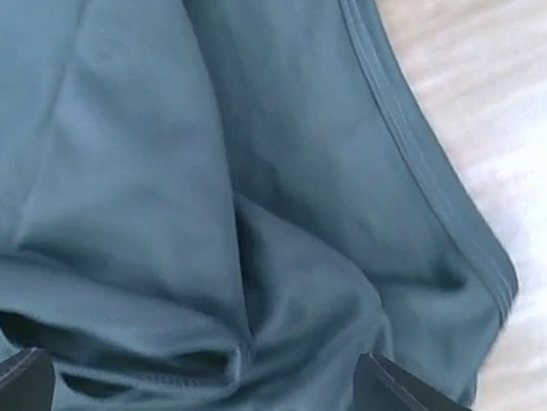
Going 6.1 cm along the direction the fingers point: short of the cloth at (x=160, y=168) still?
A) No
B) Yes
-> B) Yes
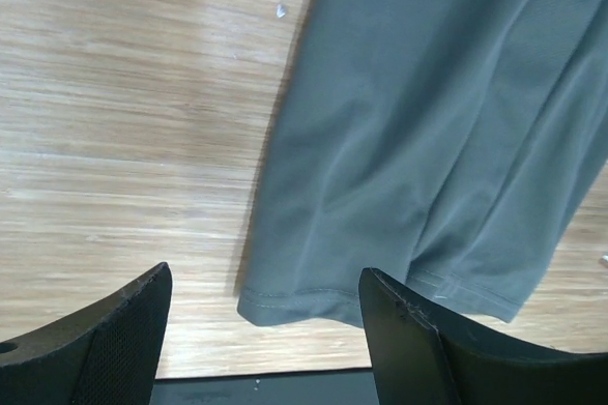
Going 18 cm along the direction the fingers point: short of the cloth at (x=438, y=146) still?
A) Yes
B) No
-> B) No
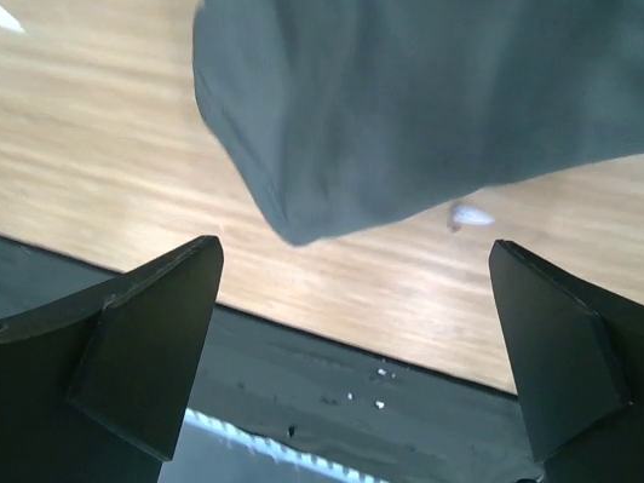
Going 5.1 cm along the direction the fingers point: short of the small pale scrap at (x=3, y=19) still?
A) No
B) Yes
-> B) Yes
